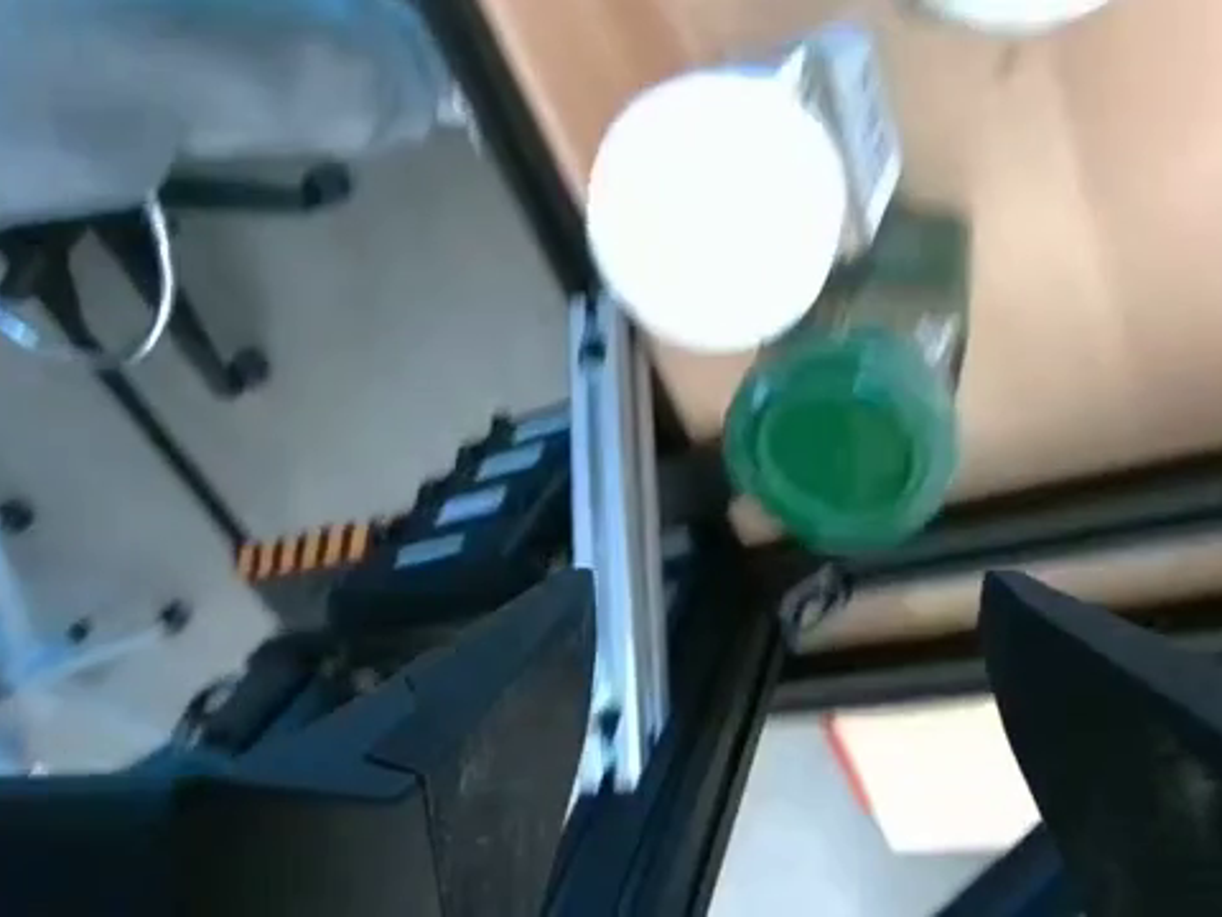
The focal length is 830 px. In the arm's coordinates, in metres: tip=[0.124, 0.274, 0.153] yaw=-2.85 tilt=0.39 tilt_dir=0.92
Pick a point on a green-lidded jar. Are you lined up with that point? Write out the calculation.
Green-lidded jar: at (838, 431)
Where the gripper would land: (868, 400)
Offset right in the image ≈ -0.004 m
Offset up in the image ≈ -0.007 m
Image right, in the arm's axes = (cos(yaw), sin(yaw)) = (cos(-2.85), sin(-2.85)) = (-0.958, -0.287)
Image up, in the arm's axes = (-sin(yaw), cos(yaw)) = (0.287, -0.958)
Move = offset right · image right + offset up · image up = -0.004 · (-0.958, -0.287) + (-0.007) · (0.287, -0.958) = (0.002, 0.008) m
Goal = tip + move = (0.124, 0.274) + (0.002, 0.008) = (0.126, 0.282) m
Distance to move = √(0.002² + 0.008²) = 0.008 m
Lined up (within 0.02 m)? 0.008 < 0.02, so yes
